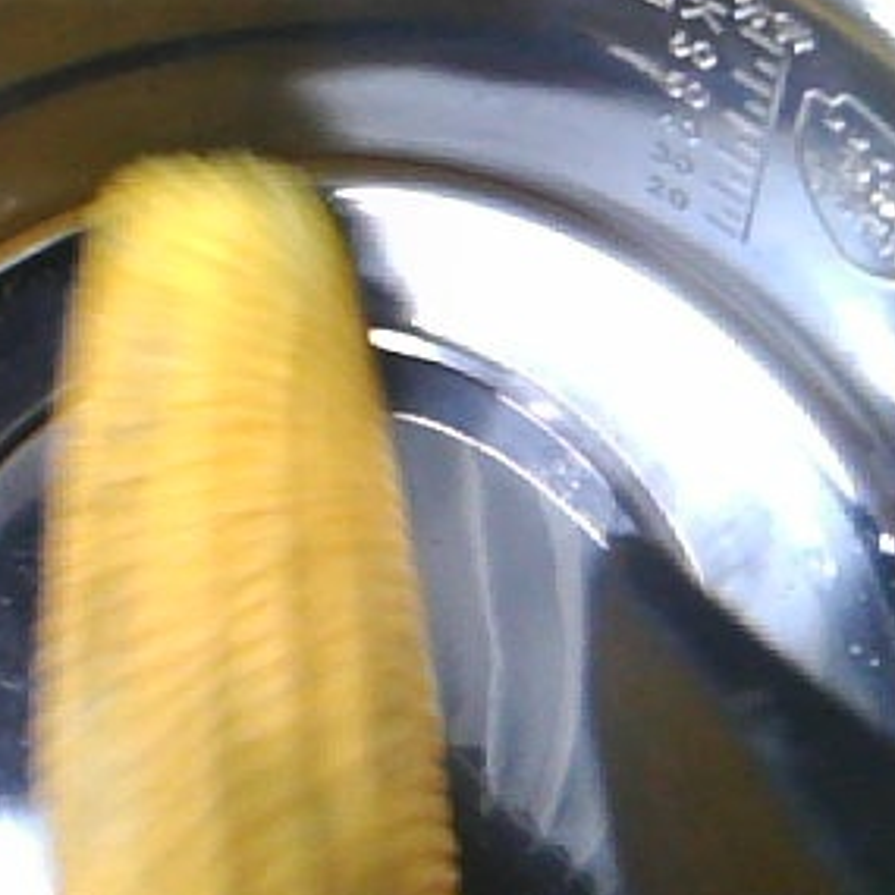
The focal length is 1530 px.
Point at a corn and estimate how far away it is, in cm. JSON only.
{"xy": [240, 774], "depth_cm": 17.1}
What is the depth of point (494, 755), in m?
0.229
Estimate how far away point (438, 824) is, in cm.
18.1
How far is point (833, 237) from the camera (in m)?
0.204
